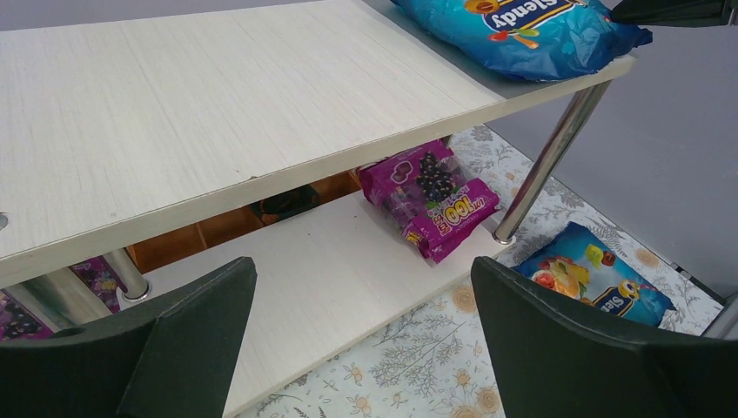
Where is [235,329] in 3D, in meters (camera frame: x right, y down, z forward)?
(-0.045, 0.039, 0.125)

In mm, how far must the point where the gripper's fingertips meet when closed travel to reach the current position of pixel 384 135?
90

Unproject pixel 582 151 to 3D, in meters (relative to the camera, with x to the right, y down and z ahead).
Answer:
(0.446, -0.129, 0.783)

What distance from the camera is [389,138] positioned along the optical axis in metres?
0.215

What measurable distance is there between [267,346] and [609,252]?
0.539 m

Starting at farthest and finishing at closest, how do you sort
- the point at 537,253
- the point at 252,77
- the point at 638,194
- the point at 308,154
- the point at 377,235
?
the point at 638,194 > the point at 537,253 > the point at 377,235 > the point at 252,77 > the point at 308,154

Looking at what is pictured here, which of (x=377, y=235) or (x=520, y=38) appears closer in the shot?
(x=520, y=38)

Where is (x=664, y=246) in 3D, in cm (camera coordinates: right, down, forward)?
(55.4, 6.2, 69.9)

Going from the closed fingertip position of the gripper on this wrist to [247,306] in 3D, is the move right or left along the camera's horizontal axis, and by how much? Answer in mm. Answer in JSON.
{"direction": "left", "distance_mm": 43}

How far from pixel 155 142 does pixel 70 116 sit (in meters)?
0.050

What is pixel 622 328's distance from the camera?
2.91 inches

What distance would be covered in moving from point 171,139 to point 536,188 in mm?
420

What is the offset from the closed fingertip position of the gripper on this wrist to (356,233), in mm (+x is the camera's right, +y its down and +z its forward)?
(-18, 10, 377)

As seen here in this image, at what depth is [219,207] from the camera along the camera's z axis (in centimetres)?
17.6

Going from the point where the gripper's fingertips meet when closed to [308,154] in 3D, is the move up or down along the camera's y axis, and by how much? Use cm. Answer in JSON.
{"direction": "up", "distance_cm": 4.9}

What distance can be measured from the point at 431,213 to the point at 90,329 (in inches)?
17.63

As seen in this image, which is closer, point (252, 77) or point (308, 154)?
point (308, 154)

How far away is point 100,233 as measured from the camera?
5.89 inches

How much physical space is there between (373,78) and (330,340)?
0.950 ft

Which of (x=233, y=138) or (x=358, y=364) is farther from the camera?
(x=358, y=364)

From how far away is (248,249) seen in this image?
1.592 feet

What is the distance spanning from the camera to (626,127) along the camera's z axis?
70.1 cm

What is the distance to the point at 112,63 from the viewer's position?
0.750 feet

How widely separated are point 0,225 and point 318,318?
12.79 inches

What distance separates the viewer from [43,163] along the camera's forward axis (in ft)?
0.547

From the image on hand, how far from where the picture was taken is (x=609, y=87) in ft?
2.290

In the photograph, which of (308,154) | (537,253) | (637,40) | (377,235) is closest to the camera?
(308,154)
